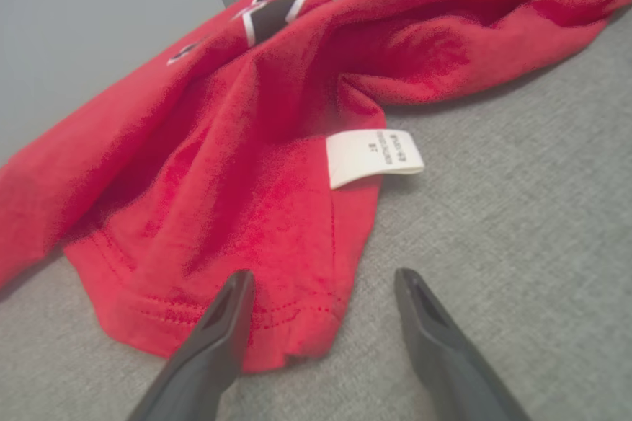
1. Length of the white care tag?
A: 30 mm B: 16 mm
A
